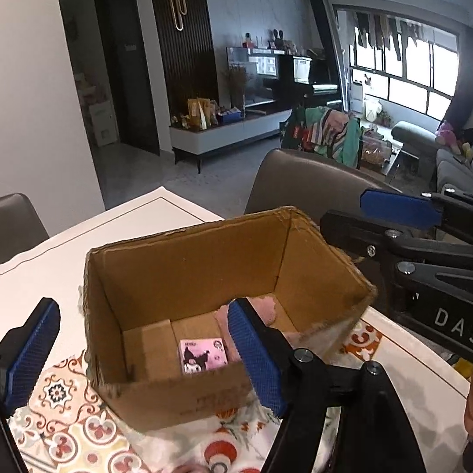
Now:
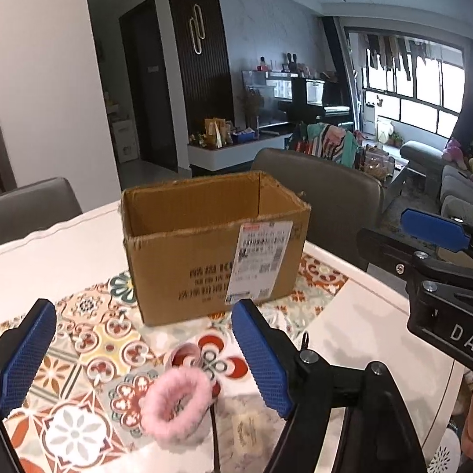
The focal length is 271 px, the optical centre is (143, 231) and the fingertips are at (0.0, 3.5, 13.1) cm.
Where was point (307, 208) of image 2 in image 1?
[372, 293]
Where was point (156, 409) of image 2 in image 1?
out of view
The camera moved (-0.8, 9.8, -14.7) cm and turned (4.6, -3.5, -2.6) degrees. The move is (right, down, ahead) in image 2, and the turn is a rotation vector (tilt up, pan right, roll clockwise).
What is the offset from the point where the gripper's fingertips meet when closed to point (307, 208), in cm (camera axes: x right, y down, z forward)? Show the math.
Match in image 1: (372, 293)
Lens distortion: too large to triangulate
Depth ~ 28.3 cm
Right of the camera ~ 19.7 cm
Down from the camera ~ -2.7 cm
From the fingertips = (right, down, depth) - fingertips = (19.7, -2.7, 28.3) - (0.0, 3.5, 13.1) = (19.7, -6.2, 15.2) cm
Between the fingers? no
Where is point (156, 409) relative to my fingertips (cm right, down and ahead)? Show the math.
Match in image 1: out of view, so can't triangulate
Depth ~ 21.2 cm
Right of the camera ~ 1.2 cm
Down from the camera ~ 16.6 cm
From the fingertips = (right, down, depth) - fingertips = (1.2, 16.6, 21.2) - (0.0, 3.5, 13.1) = (1.2, 13.1, 8.1) cm
Between the fingers? no
